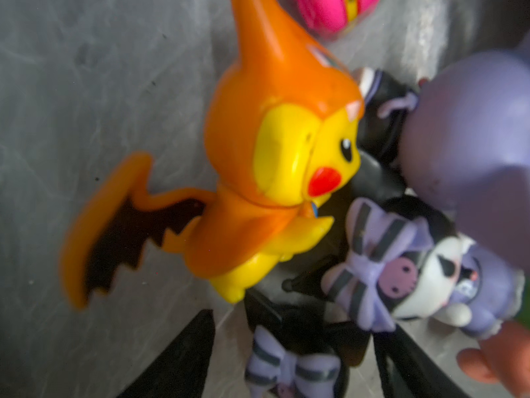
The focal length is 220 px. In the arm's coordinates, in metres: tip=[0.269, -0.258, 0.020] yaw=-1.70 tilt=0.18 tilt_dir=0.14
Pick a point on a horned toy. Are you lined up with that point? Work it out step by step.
Horned toy: at (287, 365)
Where the gripper would land: (295, 321)
Offset right in the picture ≈ -0.002 m
Offset up in the picture ≈ 0.004 m
Picture right, in the arm's axes = (cos(yaw), sin(yaw)) = (cos(-1.70), sin(-1.70)) = (-0.129, -0.992)
Picture up, in the arm's axes = (-sin(yaw), cos(yaw)) = (0.992, -0.129)
Move = offset right · picture right + offset up · picture up = -0.002 · (-0.129, -0.992) + 0.004 · (0.992, -0.129) = (0.004, 0.001) m
Goal = tip + move = (0.269, -0.258) + (0.004, 0.001) = (0.273, -0.257) m
Length of the move = √(0.004² + 0.001²) = 0.004 m
Lined up (within 0.02 m)? 0.004 < 0.02, so yes
